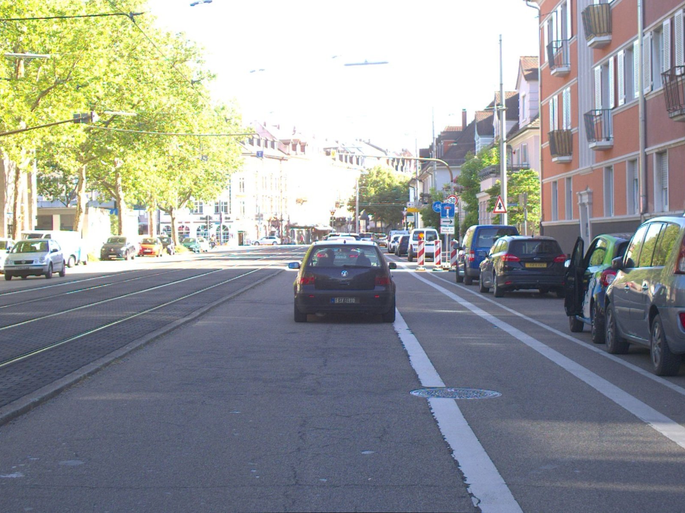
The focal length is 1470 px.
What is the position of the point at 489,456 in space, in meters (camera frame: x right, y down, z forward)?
(1.01, 1.37, 10.08)

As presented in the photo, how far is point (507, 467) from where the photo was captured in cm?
975

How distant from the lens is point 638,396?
13.7m

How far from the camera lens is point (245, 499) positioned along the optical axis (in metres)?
8.40

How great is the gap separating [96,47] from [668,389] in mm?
54057

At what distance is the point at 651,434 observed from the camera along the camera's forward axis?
11281 mm

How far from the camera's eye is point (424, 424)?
456 inches

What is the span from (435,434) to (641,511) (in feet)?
9.85

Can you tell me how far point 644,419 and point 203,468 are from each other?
436 cm

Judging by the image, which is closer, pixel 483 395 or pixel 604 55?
pixel 483 395

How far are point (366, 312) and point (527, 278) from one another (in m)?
11.5

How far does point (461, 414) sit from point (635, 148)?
31.0m

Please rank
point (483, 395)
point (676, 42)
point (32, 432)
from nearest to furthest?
point (32, 432) → point (483, 395) → point (676, 42)

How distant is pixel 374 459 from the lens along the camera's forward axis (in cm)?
989

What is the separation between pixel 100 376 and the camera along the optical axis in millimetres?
14974

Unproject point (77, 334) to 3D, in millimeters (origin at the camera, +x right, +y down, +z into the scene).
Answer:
(-3583, 1051, 19859)

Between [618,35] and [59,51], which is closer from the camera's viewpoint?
[618,35]

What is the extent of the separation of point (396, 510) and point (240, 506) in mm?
876

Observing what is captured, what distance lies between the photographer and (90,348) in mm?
17818

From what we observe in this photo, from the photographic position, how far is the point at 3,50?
5922 cm

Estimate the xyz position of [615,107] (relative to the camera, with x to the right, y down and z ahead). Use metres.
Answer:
(8.34, -4.55, 44.88)

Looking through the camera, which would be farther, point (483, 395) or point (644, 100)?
point (644, 100)

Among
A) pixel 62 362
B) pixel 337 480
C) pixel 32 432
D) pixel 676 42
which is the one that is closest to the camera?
pixel 337 480
